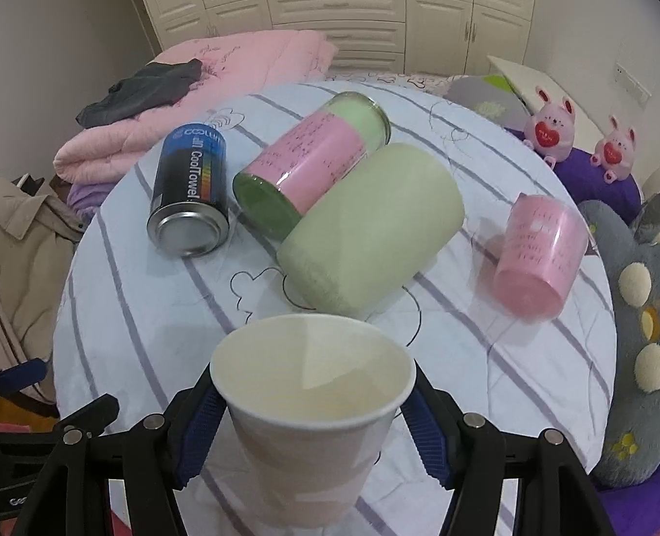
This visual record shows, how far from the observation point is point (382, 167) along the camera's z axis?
0.17 meters

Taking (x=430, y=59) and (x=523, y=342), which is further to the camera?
(x=430, y=59)

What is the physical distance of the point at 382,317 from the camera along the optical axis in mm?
192

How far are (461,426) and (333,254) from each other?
0.334ft

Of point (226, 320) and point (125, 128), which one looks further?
point (125, 128)

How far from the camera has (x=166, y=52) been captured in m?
1.06

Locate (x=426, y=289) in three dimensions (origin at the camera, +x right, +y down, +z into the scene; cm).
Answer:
(6.7, 1.4, 20.1)

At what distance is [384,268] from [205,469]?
163mm

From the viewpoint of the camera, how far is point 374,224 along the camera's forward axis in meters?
0.16

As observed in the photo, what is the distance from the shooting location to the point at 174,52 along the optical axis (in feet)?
3.35

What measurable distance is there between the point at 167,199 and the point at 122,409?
15.7cm

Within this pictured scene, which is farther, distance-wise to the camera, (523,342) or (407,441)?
(523,342)

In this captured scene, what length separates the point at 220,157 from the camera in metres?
0.23

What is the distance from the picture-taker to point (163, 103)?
0.72 metres

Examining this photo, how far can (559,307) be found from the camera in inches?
5.90

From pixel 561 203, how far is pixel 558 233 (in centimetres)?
2.7

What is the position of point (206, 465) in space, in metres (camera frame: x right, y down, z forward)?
(-0.076, 0.122, 0.145)

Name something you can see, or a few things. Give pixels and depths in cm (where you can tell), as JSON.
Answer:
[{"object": "blue-black can", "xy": [189, 197], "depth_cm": 18.7}, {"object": "pale green cylinder", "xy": [371, 226], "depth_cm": 15.6}, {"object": "white paper cup", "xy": [313, 420]}, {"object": "striped quilt", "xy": [488, 382], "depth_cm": 16.4}, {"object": "beige jacket", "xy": [1, 255]}, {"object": "pink cup", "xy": [539, 255], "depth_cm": 15.3}]
